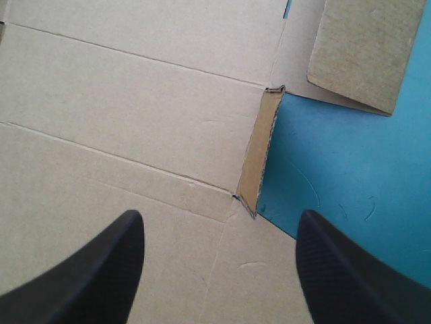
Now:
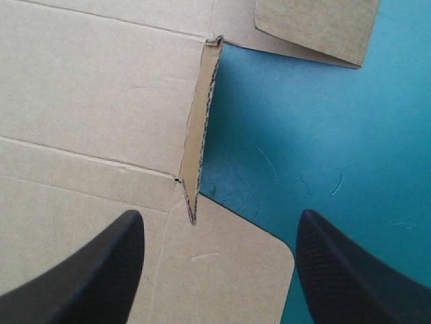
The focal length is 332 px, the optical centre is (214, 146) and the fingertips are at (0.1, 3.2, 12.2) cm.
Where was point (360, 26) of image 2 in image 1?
[390, 83]
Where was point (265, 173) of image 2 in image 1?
[308, 197]
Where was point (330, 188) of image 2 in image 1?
[365, 214]
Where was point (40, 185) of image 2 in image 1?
[126, 192]
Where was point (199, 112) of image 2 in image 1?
[260, 139]
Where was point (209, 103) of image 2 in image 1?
[271, 130]
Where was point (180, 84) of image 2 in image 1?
[243, 119]
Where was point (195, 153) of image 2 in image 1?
[256, 168]
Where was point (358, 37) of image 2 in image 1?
[388, 91]
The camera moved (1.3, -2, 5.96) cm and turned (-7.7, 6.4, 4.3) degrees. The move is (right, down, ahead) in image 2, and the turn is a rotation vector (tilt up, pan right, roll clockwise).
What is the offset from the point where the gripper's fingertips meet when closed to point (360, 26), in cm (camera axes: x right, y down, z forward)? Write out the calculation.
Same point in image 1: (390, 83)
Lens distortion: small, but the shift is too small to rely on once the turn is undone
Depth ≈ 20.3 cm
Right of the camera ≈ 8.8 cm
Down from the camera ≈ -7.2 cm
Offset = (right, down, depth) - fingertips = (8.8, -7.2, 20.3) - (0.1, 3.2, 12.2) = (8.7, -10.4, 8.1) cm
Between the fingers? no
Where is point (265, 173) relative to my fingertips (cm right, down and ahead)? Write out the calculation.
Same point in image 1: (308, 197)
Lens distortion: small
Without the rotation = (308, 197) rotated by (7.7, -6.4, -4.3) degrees = (270, 146)
Shift in y = 146 - 173 = -27 px
Pixels from centre = 146 - 146 = 0 px
Depth = (focal length * move down - pixels from centre * move ahead) / shift = (332 * (-2) - 0 * 5.96) / (-27) = (-664 - 0) / (-27) = -664 / (-27) = 24.6 cm
Right of the camera = (x - centre x) * depth / focal length = (265 - 214) * 24.6 / 332 = 3.8 cm
Down from the camera = (y - centre y) * depth / focal length = (173 - 146) * 24.6 / 332 = 2.0 cm
Offset = (right, down, depth) - fingertips = (3.8, 2.0, 24.6) - (0.1, 3.2, 12.2) = (3.7, -1.2, 12.4) cm
Between the fingers? no
